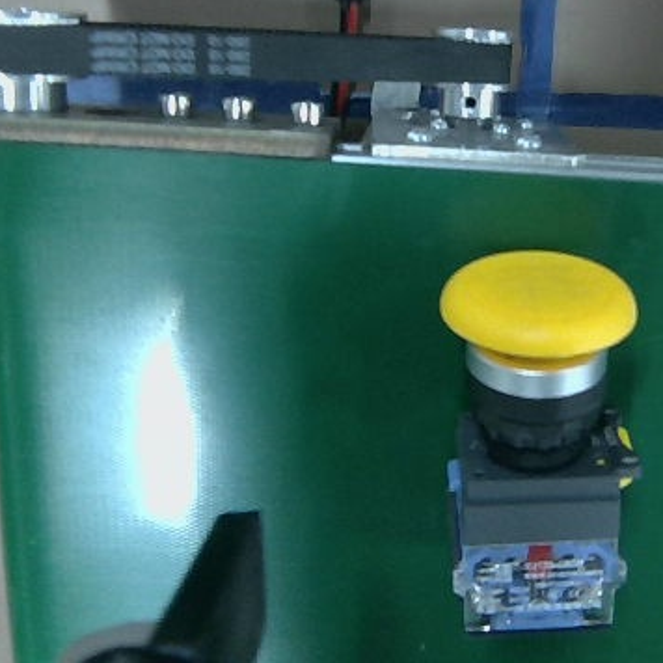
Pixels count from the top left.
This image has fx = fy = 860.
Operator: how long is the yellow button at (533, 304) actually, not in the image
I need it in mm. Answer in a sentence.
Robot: It measures roughly 42 millimeters.
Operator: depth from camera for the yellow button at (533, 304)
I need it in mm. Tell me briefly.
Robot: Depth: 180 millimeters.
